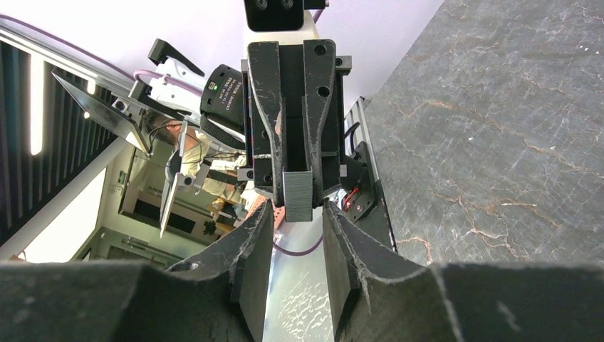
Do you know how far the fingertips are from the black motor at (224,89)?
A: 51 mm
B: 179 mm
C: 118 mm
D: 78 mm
B
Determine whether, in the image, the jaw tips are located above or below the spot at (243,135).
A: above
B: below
B
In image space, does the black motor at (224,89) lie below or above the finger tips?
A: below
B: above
B
